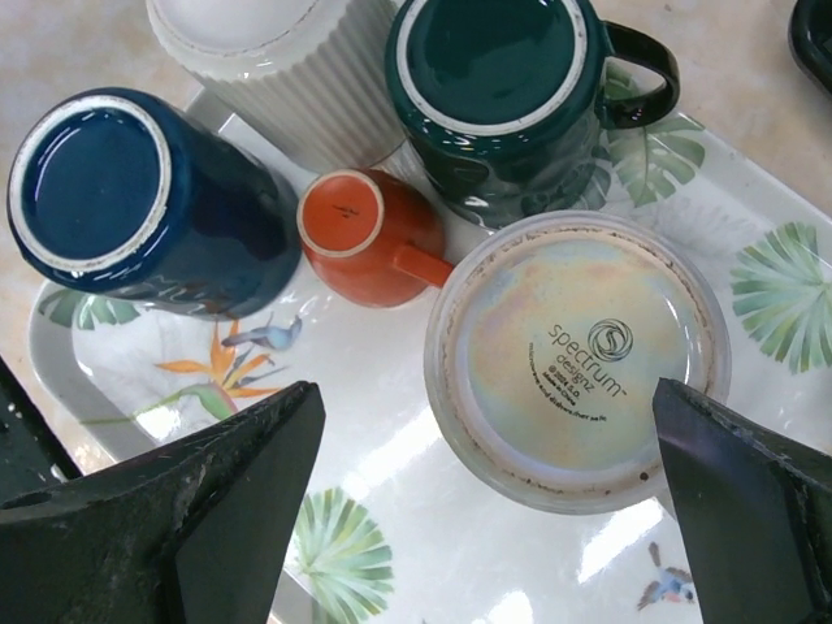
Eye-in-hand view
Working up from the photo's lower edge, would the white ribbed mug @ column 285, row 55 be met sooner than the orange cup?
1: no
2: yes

1: no

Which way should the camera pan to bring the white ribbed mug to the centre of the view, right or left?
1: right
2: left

2: left

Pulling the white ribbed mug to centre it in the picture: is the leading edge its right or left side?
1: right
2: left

1: right

